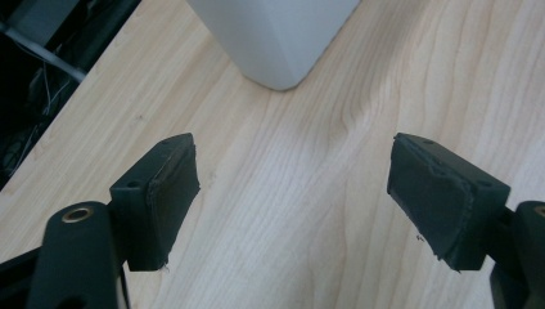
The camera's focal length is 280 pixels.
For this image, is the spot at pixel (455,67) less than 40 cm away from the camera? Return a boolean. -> True
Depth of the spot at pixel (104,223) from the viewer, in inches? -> ~2.5 in
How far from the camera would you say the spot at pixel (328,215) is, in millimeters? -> ~188 mm
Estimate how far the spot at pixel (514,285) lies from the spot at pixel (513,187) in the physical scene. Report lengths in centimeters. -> ~12.4 cm
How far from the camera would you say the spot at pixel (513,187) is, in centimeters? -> ~15.8 cm
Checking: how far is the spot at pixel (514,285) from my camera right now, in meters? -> ~0.065 m
